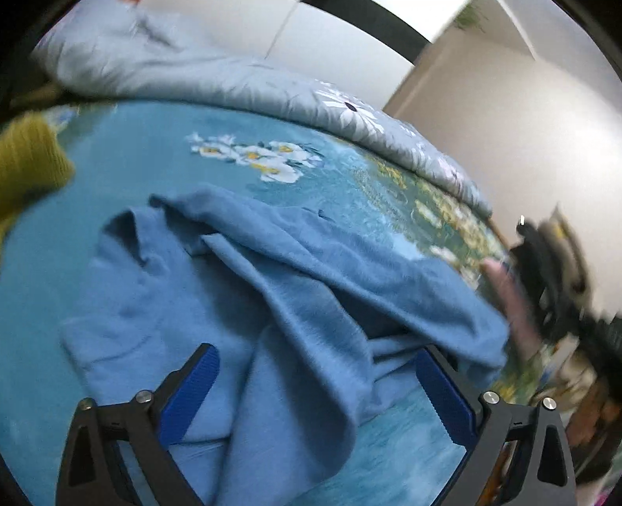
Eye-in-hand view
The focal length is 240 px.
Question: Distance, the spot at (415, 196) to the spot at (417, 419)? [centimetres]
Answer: 49.5 cm

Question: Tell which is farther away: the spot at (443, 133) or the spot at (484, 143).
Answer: the spot at (443, 133)

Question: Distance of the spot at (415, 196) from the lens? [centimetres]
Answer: 53.7 cm

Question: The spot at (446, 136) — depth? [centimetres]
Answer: 229.2 cm

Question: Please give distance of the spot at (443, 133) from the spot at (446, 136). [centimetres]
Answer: 7.4 cm

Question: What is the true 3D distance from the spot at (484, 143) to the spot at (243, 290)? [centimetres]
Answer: 276.4 cm

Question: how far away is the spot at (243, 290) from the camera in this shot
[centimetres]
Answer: 17.7 cm

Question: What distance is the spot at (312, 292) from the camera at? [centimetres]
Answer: 15.5 cm

